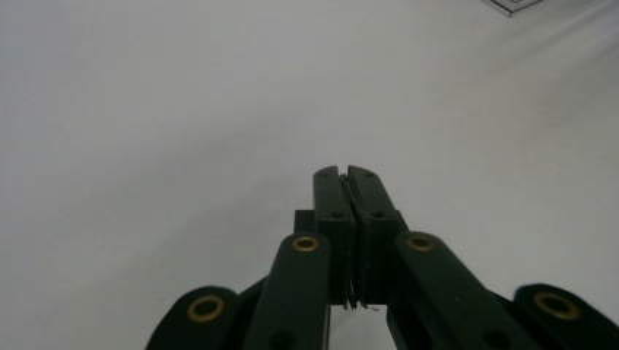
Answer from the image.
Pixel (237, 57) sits 218 millimeters from the camera.
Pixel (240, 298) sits 63 millimeters from the camera.
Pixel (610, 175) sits 189 millimeters from the camera.
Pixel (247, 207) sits 156 millimeters from the camera.
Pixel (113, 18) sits 230 millimeters from the camera.
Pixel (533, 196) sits 176 millimeters from the camera.
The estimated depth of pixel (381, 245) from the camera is 79 millimeters.
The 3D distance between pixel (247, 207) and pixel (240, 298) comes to 95 millimeters.
